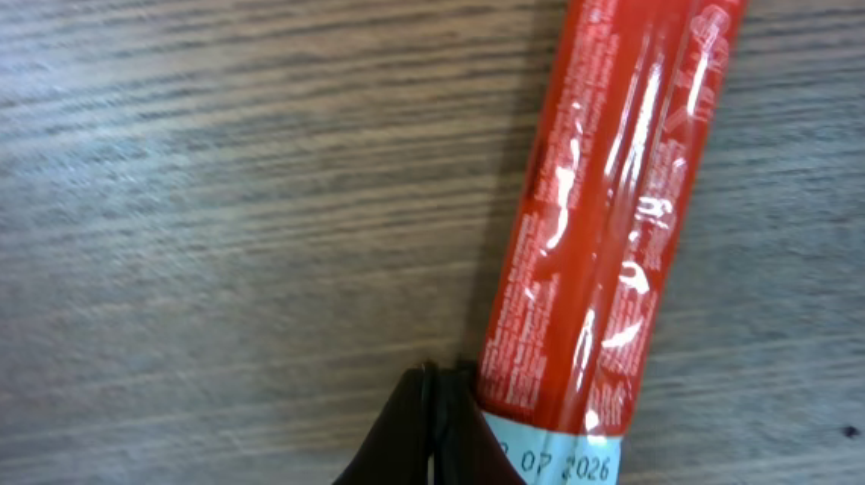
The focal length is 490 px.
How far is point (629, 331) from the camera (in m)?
0.085
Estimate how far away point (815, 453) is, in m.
0.102
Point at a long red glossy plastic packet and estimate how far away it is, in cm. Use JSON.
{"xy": [657, 6], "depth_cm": 7.9}
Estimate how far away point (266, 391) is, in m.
0.097
